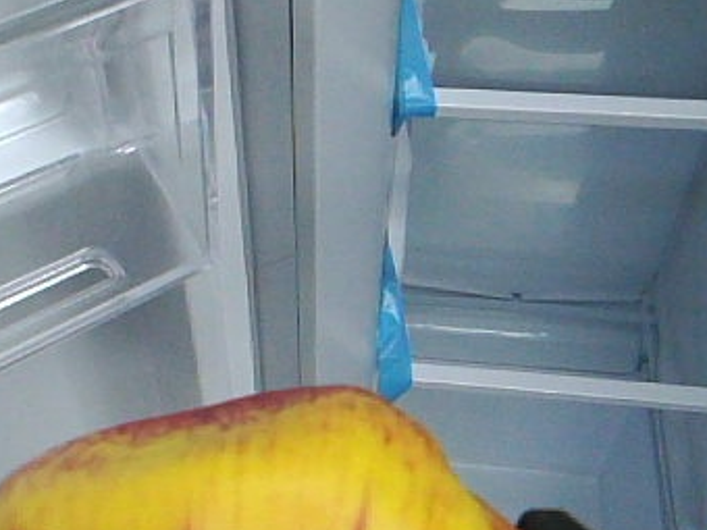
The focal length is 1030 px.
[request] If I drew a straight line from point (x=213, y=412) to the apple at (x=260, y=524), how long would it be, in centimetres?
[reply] 2.2
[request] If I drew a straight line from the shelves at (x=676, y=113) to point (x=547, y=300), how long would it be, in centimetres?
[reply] 64.7
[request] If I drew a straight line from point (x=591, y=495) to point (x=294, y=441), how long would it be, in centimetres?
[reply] 124.4
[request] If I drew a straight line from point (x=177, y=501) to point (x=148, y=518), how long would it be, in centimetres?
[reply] 0.3
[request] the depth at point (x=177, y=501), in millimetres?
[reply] 86
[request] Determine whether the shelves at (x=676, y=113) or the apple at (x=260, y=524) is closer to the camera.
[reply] apple
